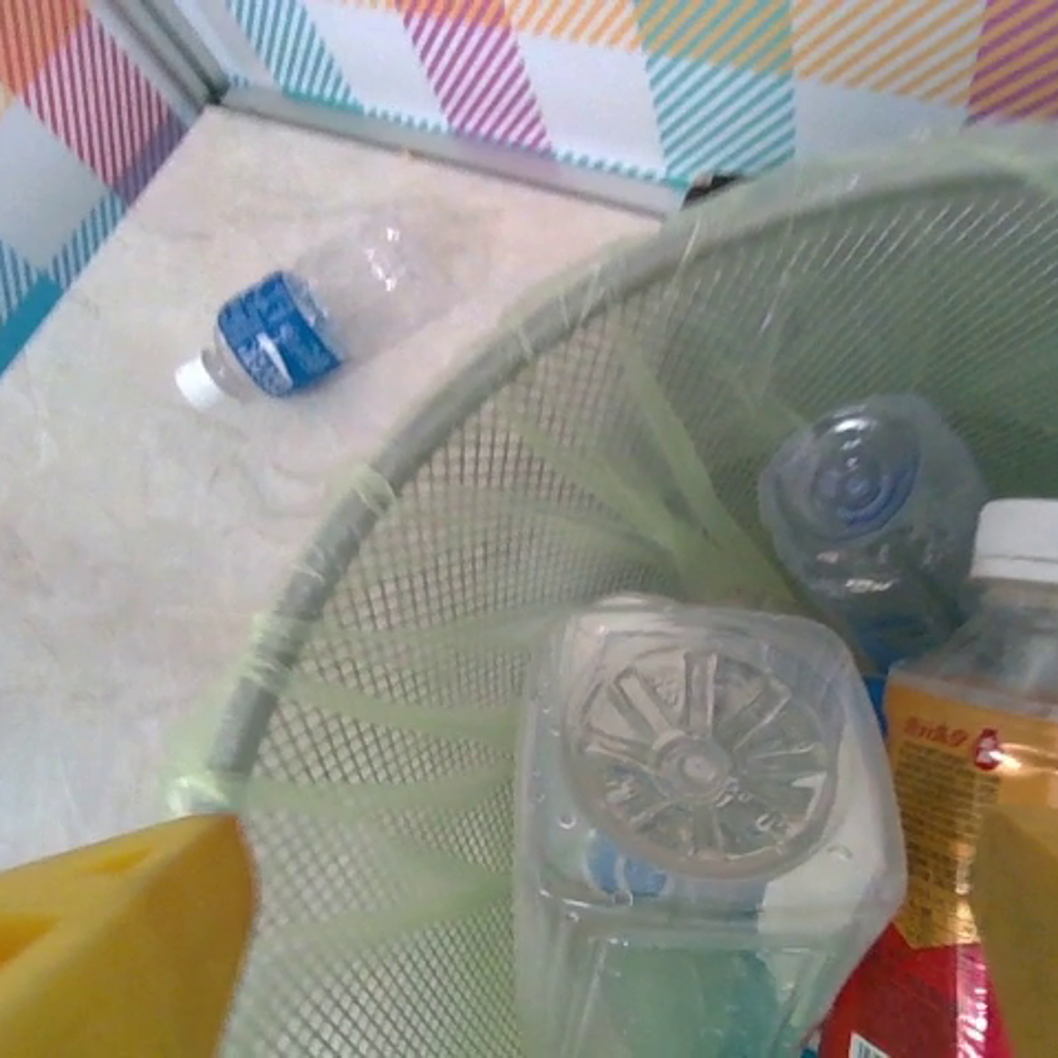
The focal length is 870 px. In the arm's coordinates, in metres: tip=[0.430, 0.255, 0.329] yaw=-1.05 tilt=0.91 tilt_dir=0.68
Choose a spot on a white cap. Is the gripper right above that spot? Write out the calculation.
White cap: at (1043, 541)
Going straight down, the gripper lands at: (756, 913)
Gap right in the image ≈ 0.076 m
Gap up in the image ≈ 0.067 m
Image right, in the arm's axes = (cos(yaw), sin(yaw)) = (cos(-1.05), sin(-1.05)) = (0.498, -0.867)
Image up, in the arm's axes = (-sin(yaw), cos(yaw)) = (0.867, 0.498)
Move = gap right * image right + gap up * image up = 0.076 * (0.498, -0.867) + 0.067 * (0.867, 0.498) = (0.096, -0.033) m
Target = tip + move = (0.430, 0.255) + (0.096, -0.033) = (0.526, 0.222) m
Length of the move = sqrt(0.096^2 + (-0.033)^2) = 0.102 m
Lined up (within 0.02 m)? 0.102 >= 0.02, so no
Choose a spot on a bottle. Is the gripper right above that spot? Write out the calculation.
Bottle: at (873, 494)
Going straight down, the gripper lands at: (756, 913)
Gap right in the image ≈ 0.043 m
Gap up in the image ≈ 0.081 m
Image right, in the arm's axes = (cos(yaw), sin(yaw)) = (cos(-1.05), sin(-1.05)) = (0.498, -0.867)
Image up, in the arm's axes = (-sin(yaw), cos(yaw)) = (0.867, 0.498)
Move = gap right * image right + gap up * image up = 0.043 * (0.498, -0.867) + 0.081 * (0.867, 0.498) = (0.092, 0.003) m
Target = tip + move = (0.430, 0.255) + (0.092, 0.003) = (0.522, 0.258) m
Length of the move = sqrt(0.092^2 + 0.003^2) = 0.092 m
Lined up (within 0.02 m)? 0.092 >= 0.02, so no
